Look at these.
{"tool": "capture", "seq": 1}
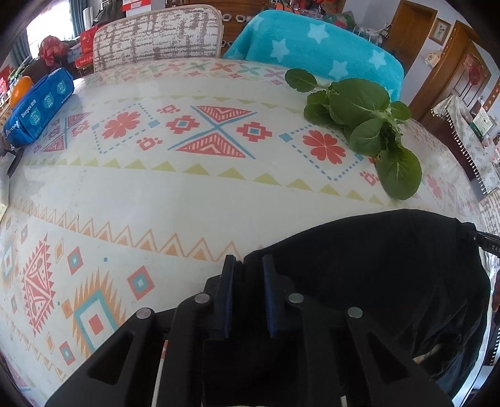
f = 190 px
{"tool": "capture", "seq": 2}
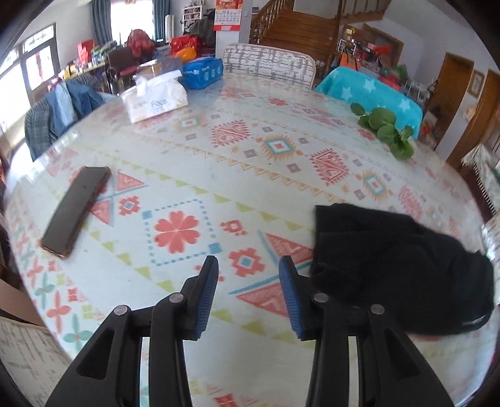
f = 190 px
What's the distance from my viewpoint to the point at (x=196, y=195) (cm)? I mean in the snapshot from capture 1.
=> 15.4 cm
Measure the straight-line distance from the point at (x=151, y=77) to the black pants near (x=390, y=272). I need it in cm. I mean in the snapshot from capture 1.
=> 42.9 cm
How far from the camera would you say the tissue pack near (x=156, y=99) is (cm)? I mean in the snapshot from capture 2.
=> 34.0 cm
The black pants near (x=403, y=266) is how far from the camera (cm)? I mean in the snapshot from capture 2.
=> 19.1 cm
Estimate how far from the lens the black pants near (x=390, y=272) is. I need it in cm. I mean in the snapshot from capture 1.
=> 13.4 cm
